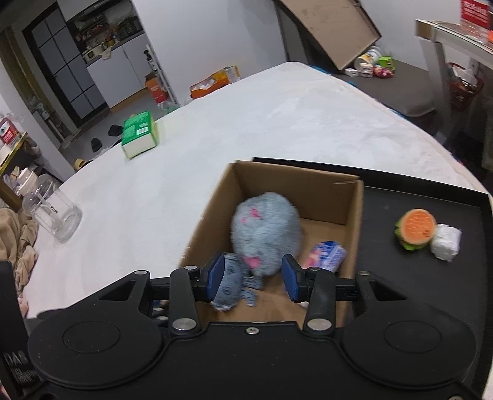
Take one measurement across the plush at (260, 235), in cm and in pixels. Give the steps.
Actual size ≈ 8.5 cm
Opposite edges: (237, 255), (295, 207)
Apparent size = sqrt((295 - 237)^2 + (255 - 207)^2) = 75 px
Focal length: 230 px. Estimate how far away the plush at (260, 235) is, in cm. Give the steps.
Distance from the camera = focal length * actual size / apparent size = 230 * 8.5 / 75 = 26.1 cm
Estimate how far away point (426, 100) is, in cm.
46.9
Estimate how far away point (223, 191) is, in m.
0.263
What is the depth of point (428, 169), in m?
0.309
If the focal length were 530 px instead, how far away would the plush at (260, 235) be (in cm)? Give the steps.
Distance from the camera = focal length * actual size / apparent size = 530 * 8.5 / 75 = 60.1 cm
